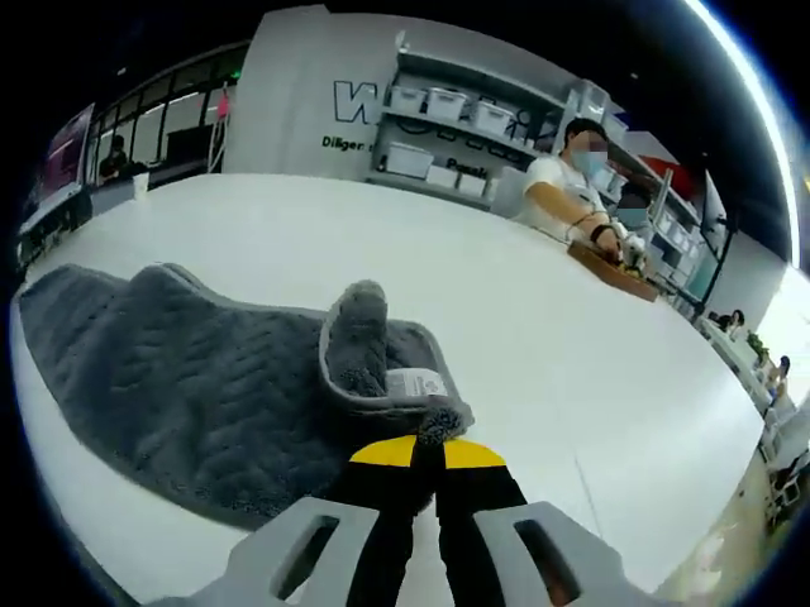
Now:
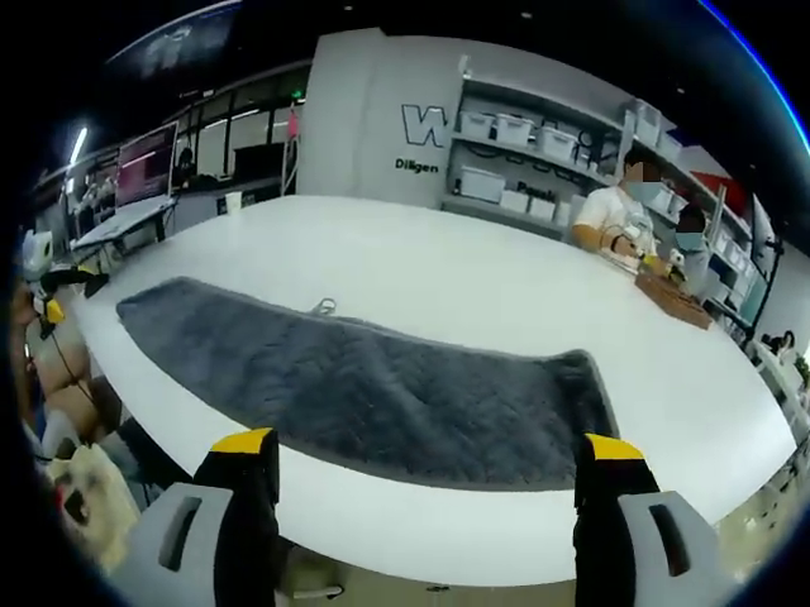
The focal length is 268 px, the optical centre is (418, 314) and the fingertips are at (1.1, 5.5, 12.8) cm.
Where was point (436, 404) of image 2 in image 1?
[187, 371]
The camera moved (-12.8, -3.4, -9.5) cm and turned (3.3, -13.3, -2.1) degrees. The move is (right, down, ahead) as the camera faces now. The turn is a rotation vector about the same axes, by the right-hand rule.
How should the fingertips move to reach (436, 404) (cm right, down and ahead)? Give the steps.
Match in image 1: (187, 371)
Lens distortion: too large to triangulate
Depth ≈ 24.4 cm
Right of the camera ≈ 1.7 cm
Down from the camera ≈ 8.5 cm
Offset = (right, down, depth) - fingertips = (1.7, 8.5, 24.4) - (1.1, 5.5, 12.8) = (0.6, 3.0, 11.6) cm
If I closed now, would that point be between the fingertips? no
